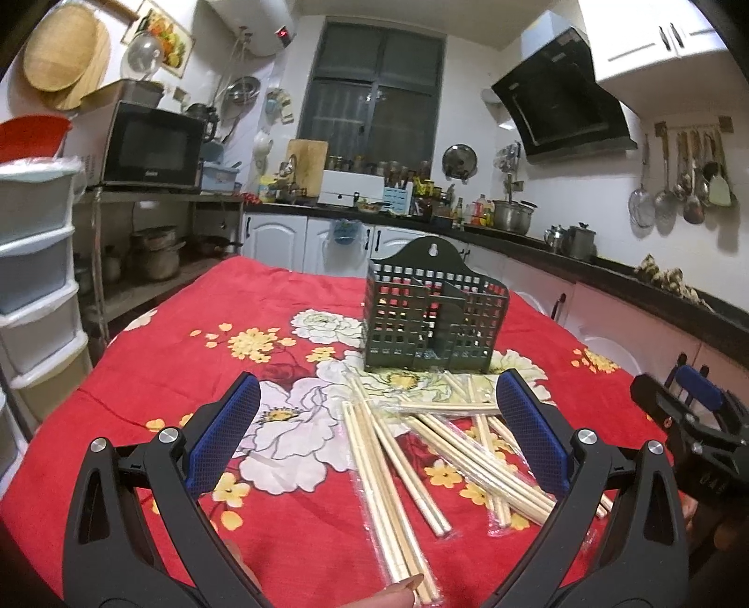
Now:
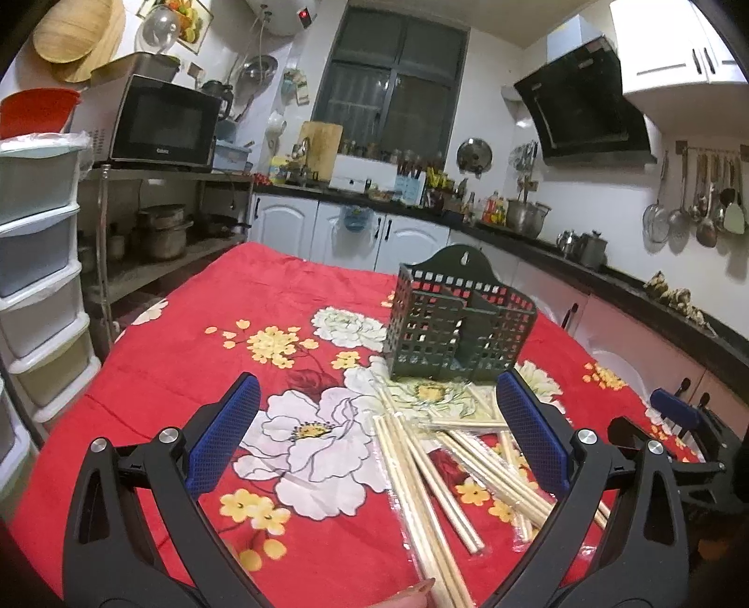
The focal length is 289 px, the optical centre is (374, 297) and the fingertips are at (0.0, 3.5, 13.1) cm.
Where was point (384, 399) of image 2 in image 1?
[355, 387]
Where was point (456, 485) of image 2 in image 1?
[425, 467]
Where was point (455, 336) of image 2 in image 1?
[429, 328]
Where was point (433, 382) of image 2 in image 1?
[408, 371]
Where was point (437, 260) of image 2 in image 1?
[406, 253]
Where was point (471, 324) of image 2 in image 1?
[445, 313]
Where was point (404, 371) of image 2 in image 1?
[377, 362]
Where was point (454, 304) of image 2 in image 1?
[420, 291]
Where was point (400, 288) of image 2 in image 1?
[369, 283]
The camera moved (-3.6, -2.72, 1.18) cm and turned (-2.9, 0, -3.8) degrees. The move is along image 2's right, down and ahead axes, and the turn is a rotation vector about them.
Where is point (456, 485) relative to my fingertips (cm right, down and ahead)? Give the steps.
Same point in image 1: (425, 467)
Lens distortion: too large to triangulate
Depth: about 19.4 cm
Right of the camera: about 6.8 cm
Down from the camera: about 15.5 cm
From the fingertips = (right, down, depth) - fingertips = (6.8, 15.5, 19.4) - (0.0, 3.5, 13.1) = (6.8, 12.0, 6.3) cm
If I closed now, would that point be between the fingertips? no
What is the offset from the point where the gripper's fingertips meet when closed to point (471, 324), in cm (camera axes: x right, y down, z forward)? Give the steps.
Same point in image 1: (445, 313)
Lens distortion: too large to triangulate
Depth: about 32.7 cm
Right of the camera: about 11.5 cm
Down from the camera: about 3.1 cm
From the fingertips = (right, down, depth) - fingertips = (11.5, 3.1, 32.7) - (0.0, 3.5, 13.1) = (11.5, -0.4, 19.6) cm
If I closed now, would that point be between the fingertips? no
